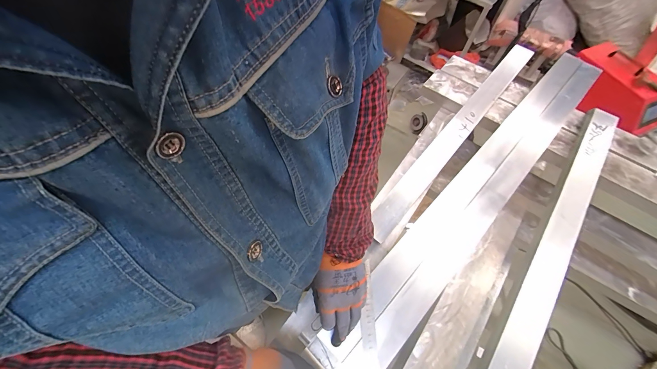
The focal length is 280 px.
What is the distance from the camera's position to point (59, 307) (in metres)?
0.158

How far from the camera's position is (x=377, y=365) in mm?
483

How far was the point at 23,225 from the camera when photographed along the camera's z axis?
0.465ft

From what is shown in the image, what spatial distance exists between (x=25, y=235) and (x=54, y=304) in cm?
4.3

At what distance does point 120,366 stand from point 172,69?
329mm

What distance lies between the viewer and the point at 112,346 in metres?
0.233

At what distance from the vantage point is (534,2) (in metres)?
1.974

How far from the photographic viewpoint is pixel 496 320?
48.68 inches

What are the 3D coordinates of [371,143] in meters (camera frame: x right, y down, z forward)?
(0.060, -0.057, 0.396)

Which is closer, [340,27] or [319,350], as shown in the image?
[340,27]

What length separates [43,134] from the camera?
120 millimetres

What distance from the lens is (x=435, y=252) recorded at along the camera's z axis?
0.662m

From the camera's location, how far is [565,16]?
189.1 centimetres

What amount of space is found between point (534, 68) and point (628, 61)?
0.477 meters

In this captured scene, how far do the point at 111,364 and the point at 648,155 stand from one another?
1.188 meters

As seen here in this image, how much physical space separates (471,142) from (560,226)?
1.223ft

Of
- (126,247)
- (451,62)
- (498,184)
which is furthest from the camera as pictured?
(451,62)

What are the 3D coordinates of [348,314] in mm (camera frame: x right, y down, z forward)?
(32, 212, 462)

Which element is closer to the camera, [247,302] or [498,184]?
[247,302]

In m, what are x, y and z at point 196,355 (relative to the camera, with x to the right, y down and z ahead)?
(-0.159, 0.207, 0.342)

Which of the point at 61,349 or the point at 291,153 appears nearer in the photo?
the point at 291,153

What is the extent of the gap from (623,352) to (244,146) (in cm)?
176.3

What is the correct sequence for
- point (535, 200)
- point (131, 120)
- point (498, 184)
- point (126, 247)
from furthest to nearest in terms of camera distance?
1. point (535, 200)
2. point (498, 184)
3. point (126, 247)
4. point (131, 120)
